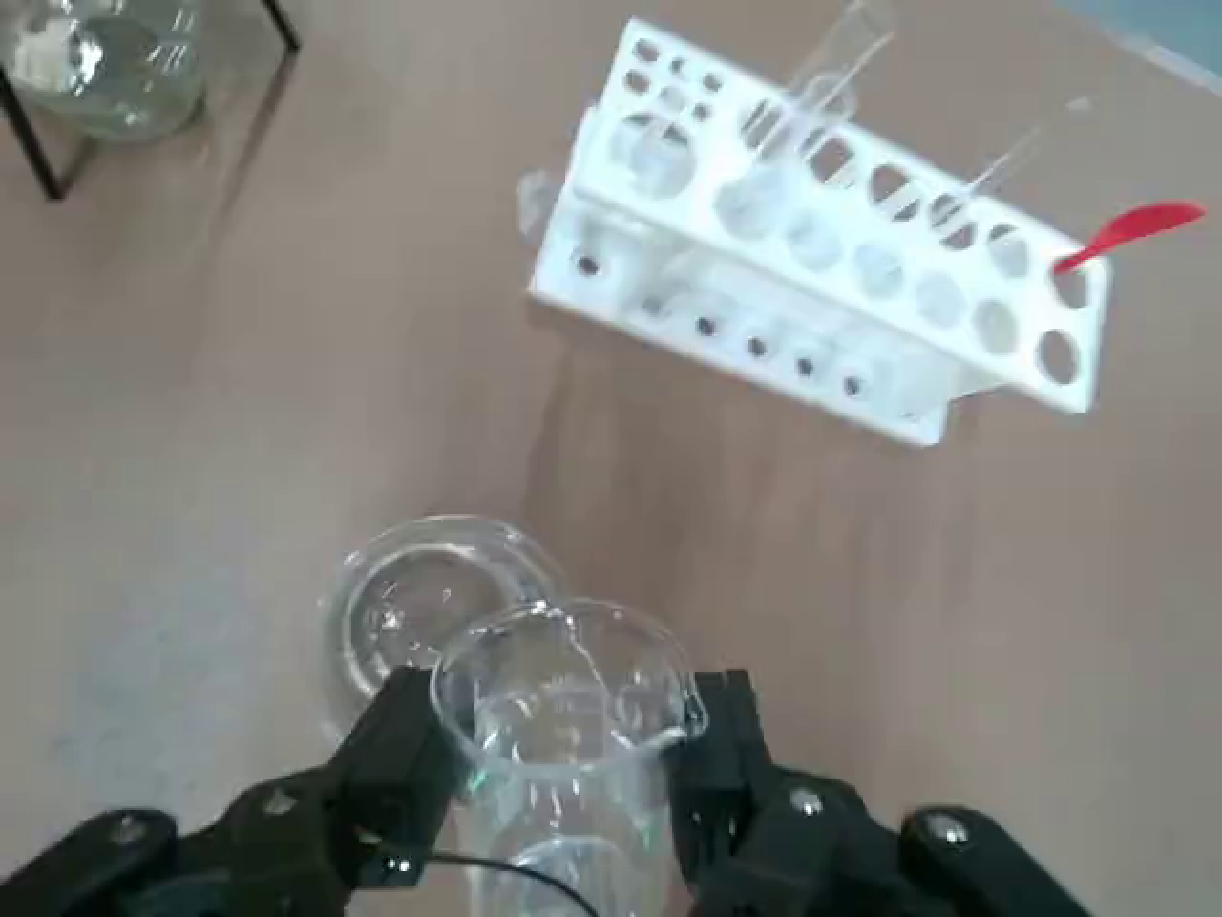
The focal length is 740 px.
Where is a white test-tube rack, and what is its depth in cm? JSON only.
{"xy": [871, 310], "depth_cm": 26.8}
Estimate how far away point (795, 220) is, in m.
0.263
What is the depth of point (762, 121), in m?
0.264
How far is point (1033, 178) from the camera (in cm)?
43.5
